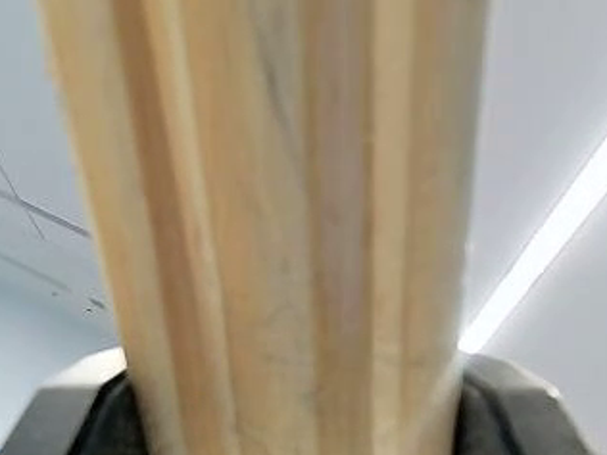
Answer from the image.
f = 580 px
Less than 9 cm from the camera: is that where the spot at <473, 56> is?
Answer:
Yes.
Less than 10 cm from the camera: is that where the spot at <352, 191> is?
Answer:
Yes.
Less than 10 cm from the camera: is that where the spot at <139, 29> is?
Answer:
Yes.
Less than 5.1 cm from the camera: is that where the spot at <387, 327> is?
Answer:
No.
